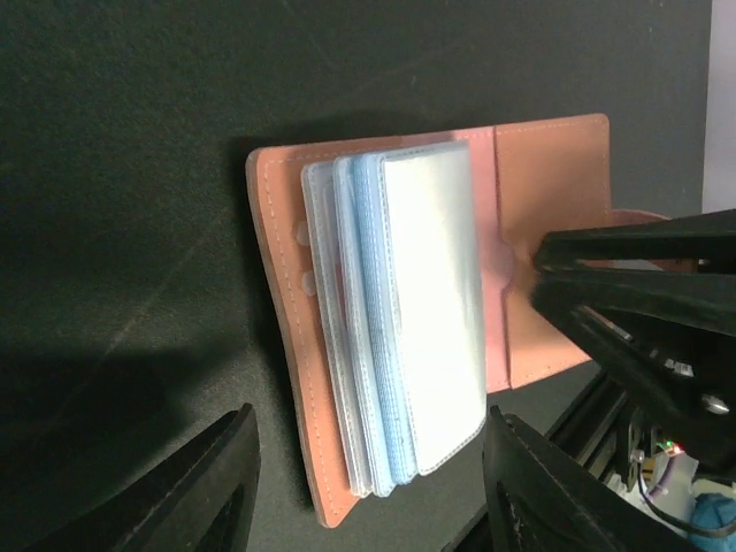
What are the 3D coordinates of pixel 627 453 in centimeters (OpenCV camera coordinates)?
(20.1, 13.5, 34.7)

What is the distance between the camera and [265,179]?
0.339 feet

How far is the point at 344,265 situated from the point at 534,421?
17.8cm

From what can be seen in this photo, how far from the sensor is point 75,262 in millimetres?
83

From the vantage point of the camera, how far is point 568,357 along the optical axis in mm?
197

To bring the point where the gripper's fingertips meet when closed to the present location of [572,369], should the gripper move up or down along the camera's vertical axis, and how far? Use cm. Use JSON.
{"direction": "down", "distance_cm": 2.2}

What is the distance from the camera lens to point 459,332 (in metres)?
0.14

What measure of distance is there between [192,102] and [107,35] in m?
0.02

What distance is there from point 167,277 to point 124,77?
0.131ft

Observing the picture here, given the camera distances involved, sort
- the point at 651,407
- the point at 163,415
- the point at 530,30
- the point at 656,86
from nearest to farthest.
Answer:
the point at 163,415 → the point at 651,407 → the point at 530,30 → the point at 656,86

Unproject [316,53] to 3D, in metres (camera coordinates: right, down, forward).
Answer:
(-0.014, -0.060, 0.119)

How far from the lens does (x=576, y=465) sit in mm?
71

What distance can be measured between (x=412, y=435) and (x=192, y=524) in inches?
2.76

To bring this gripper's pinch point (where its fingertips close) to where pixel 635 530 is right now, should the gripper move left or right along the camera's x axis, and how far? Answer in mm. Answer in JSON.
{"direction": "right", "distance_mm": 32}

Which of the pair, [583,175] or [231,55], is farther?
[583,175]

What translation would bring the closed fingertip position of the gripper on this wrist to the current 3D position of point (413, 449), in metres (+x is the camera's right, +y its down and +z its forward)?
(0.012, 0.015, 0.032)

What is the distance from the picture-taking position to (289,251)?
10.9 cm

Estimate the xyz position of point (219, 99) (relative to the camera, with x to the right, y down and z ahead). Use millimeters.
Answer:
(-34, -40, 101)

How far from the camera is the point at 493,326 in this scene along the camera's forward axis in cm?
17.5

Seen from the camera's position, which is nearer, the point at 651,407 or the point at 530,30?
the point at 651,407

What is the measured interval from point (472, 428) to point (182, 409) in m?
0.09

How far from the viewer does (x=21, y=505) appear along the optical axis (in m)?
0.08

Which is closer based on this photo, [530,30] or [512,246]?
[512,246]

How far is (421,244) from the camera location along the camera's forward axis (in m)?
0.12

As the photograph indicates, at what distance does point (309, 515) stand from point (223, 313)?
6.7 centimetres

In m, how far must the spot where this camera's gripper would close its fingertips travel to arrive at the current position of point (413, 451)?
0.04

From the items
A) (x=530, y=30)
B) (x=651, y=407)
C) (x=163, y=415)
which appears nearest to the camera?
(x=163, y=415)
